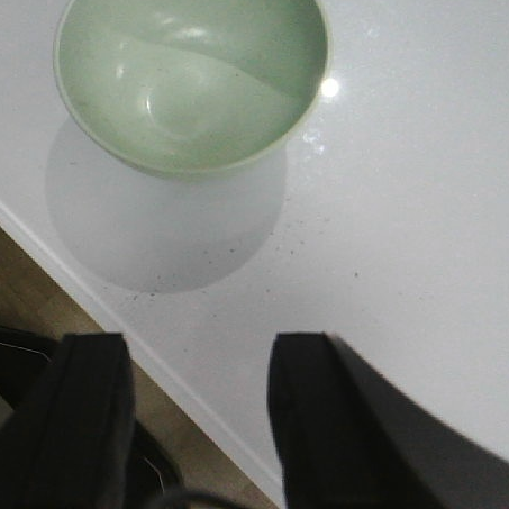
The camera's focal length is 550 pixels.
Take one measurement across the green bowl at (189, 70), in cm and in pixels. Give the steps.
Real size ≈ 12.6 cm
Edge pixels: (56, 72), (324, 72)
Size in the image = 324 − 56 = 268 px
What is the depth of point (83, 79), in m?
0.285
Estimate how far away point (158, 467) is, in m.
0.911
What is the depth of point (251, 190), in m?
0.310
